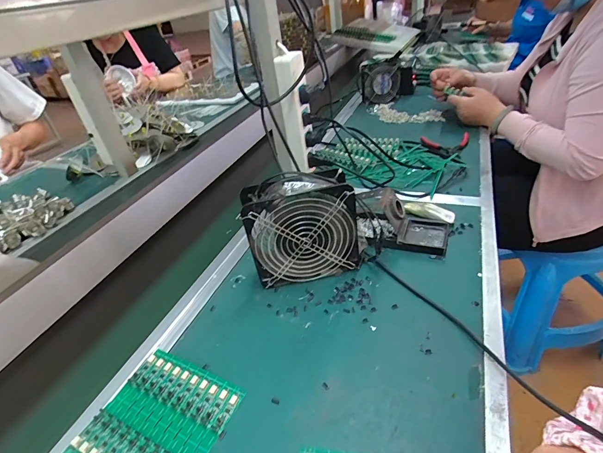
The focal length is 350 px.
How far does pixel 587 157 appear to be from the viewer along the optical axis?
0.71m

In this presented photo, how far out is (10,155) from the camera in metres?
1.03

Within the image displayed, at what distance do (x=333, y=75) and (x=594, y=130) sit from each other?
0.96 metres

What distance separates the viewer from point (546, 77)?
78.4 cm

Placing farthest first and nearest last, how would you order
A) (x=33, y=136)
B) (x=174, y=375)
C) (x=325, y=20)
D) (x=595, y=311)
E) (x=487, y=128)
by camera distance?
1. (x=325, y=20)
2. (x=595, y=311)
3. (x=33, y=136)
4. (x=487, y=128)
5. (x=174, y=375)

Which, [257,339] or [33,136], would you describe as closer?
[257,339]

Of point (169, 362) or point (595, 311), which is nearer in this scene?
point (169, 362)

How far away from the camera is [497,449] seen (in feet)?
1.02

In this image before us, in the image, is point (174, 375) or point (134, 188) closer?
point (174, 375)

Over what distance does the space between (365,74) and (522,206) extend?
587 millimetres

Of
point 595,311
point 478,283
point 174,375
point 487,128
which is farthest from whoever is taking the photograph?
point 595,311

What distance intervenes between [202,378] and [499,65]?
1385 millimetres

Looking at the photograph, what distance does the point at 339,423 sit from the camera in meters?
0.35

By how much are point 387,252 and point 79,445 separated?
0.45 meters

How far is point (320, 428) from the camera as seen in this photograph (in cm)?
35.0

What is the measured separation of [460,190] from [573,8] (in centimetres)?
56.4

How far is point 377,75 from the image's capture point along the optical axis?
105.5cm

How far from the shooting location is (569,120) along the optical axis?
721mm

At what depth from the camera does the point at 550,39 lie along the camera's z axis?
0.91 metres

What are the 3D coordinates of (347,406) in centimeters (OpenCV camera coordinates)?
(4.9, 18.9, 36.4)

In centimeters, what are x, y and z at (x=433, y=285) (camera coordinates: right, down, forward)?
(18.1, 8.1, 47.4)

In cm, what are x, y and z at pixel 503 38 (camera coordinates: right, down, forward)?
(98.9, -91.9, 169.2)

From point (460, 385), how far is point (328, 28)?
2.25 metres
